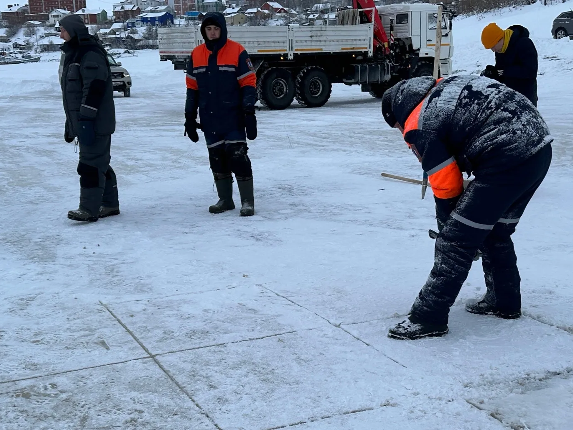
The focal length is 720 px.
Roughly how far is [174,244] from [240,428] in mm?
2981

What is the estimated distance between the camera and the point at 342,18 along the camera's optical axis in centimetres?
1989

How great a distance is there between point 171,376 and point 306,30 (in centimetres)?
1534

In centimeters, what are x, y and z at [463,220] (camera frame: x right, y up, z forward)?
(82, -2, 333)

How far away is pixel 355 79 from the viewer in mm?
18610

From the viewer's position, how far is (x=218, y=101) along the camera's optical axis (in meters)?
6.30

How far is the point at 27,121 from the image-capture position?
15.2 meters

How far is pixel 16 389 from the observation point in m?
3.03

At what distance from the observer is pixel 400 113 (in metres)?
3.45

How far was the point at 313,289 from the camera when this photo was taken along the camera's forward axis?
4377mm

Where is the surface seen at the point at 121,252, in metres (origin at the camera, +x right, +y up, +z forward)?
(-1.24, -0.28, 5.35)

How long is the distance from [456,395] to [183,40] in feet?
49.4

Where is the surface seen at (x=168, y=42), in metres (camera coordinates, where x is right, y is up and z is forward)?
(-2.89, 4.22, 17.52)

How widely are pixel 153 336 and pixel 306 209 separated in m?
3.33

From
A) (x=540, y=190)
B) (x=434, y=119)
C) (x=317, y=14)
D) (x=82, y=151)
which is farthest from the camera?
(x=317, y=14)

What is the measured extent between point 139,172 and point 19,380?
19.9 feet

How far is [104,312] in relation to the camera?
3988mm

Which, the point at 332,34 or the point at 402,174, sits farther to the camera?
the point at 332,34

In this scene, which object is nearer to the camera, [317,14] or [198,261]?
[198,261]

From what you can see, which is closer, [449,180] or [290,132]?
[449,180]

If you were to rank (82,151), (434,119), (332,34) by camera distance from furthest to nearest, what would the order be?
(332,34) → (82,151) → (434,119)

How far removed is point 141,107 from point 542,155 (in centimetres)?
1621

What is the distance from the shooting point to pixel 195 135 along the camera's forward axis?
6642mm
